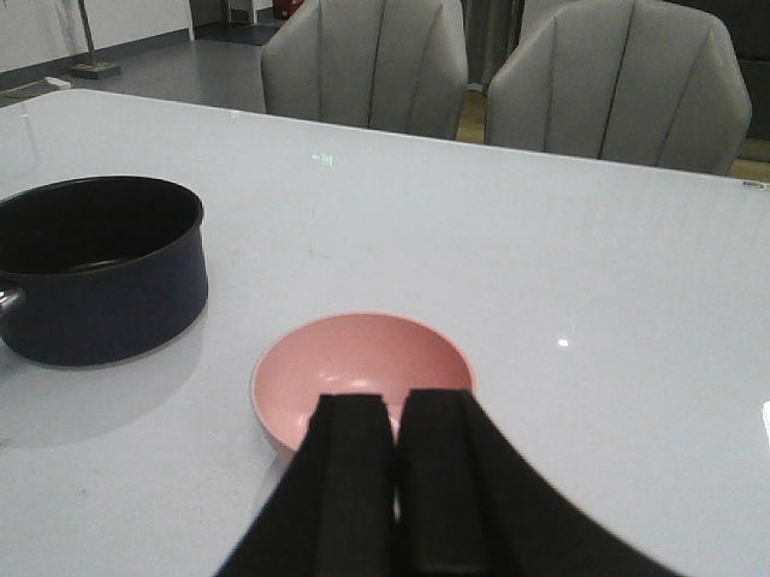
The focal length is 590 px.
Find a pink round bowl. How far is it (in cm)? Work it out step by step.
Location: (378, 354)
Opposite edges: (253, 404), (457, 349)
Span in pixels = √((457 - 253)² + (404 - 349)²) = 211 px
Actual span ≈ 13.4 cm
Distance from the camera = focal length × actual span / span in pixels = 590 × 13.4 / 211 = 37.5 cm
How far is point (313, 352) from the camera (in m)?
0.402
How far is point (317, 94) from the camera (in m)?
1.415
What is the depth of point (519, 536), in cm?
7.7
